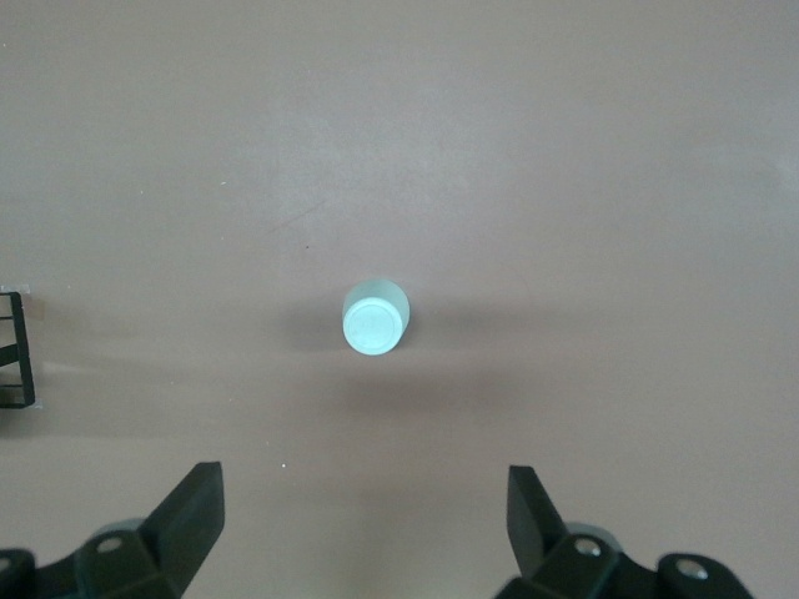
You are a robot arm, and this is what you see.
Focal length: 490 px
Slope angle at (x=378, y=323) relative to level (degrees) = 13
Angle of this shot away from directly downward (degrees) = 8
